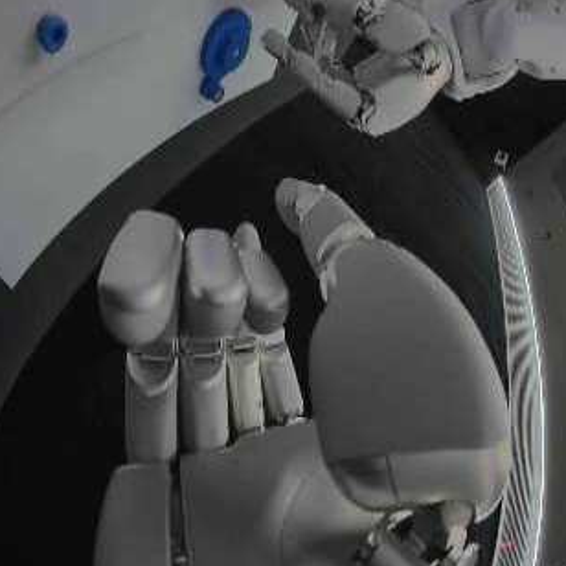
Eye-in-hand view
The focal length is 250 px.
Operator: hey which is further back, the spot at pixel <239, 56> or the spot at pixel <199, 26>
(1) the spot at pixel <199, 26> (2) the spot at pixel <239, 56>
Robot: 2
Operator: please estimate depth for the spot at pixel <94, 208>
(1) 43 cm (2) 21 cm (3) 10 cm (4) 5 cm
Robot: 2
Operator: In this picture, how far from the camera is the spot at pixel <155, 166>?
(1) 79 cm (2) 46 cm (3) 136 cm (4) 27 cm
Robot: 4
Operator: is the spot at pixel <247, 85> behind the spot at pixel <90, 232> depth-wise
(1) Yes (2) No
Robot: 1
